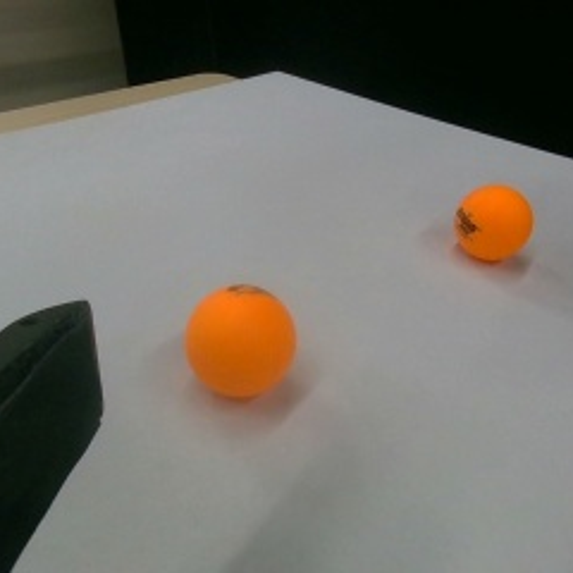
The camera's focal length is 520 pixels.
Teleop here, how wide is the orange ball at (x=239, y=328) so I can set the jaws? Give it in cm.
Answer: Looks like 3.7 centimetres.
distance camera the orange ball at (x=239, y=328)
Give it in cm.
Answer: Roughly 17.3 centimetres from the viewpoint.
